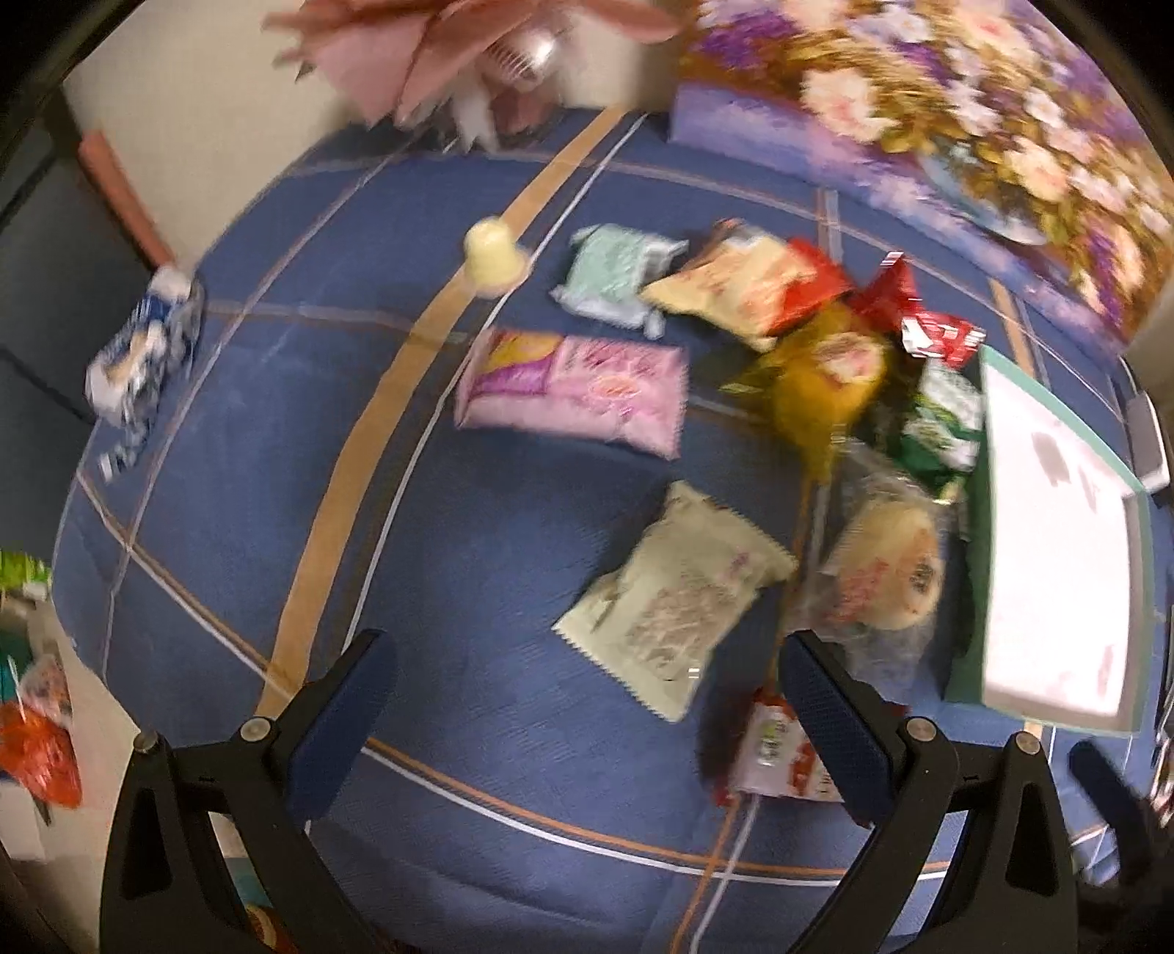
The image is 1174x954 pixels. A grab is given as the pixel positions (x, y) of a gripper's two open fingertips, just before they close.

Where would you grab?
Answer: [[459, 285], [533, 247]]

